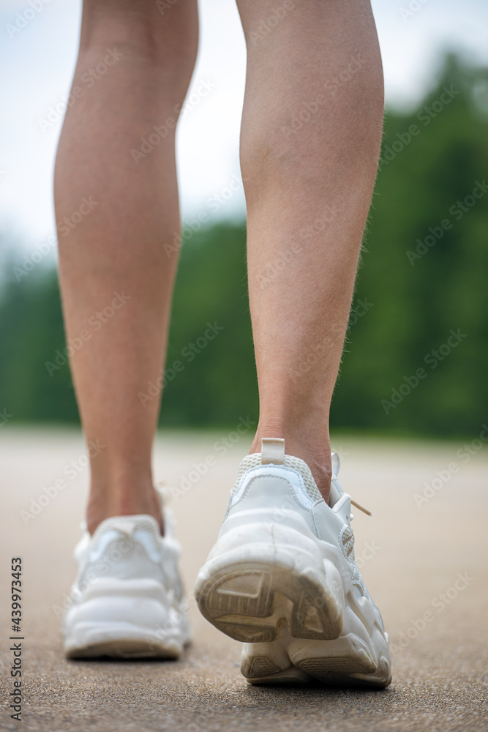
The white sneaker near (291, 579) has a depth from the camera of 88.1 centimetres.
